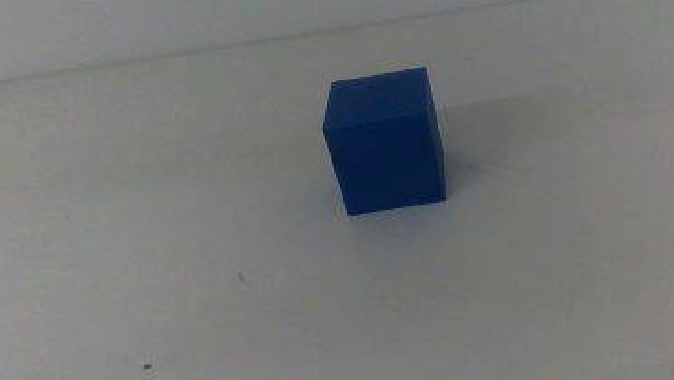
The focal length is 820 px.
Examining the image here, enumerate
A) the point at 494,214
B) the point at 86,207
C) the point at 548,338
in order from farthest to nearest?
1. the point at 86,207
2. the point at 494,214
3. the point at 548,338

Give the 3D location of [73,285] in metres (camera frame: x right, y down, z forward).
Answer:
(-0.130, 0.048, 0.431)

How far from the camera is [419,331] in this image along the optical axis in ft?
1.11

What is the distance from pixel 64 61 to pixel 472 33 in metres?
0.33

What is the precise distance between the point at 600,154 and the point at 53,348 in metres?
0.28

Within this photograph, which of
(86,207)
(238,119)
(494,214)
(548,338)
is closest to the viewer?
(548,338)

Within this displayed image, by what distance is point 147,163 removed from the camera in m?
0.53

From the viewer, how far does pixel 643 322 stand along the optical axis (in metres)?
0.31

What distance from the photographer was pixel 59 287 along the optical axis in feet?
1.42

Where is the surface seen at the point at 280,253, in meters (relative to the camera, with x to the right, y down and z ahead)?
(-0.028, 0.031, 0.414)

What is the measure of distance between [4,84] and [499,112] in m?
0.42

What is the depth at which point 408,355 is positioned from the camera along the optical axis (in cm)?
32.9

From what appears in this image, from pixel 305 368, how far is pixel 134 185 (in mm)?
214

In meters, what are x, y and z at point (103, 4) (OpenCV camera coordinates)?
(-0.177, -0.141, 0.668)

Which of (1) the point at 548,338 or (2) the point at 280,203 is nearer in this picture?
(1) the point at 548,338

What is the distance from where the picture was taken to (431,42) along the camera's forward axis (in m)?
0.59

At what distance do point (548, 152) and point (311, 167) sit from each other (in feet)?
0.45

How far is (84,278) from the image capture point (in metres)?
0.43

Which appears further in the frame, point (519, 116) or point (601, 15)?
point (601, 15)

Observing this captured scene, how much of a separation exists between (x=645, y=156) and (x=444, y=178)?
10.4 centimetres

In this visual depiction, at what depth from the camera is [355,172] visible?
16.15 inches

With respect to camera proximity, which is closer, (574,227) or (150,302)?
(574,227)

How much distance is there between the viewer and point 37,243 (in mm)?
475
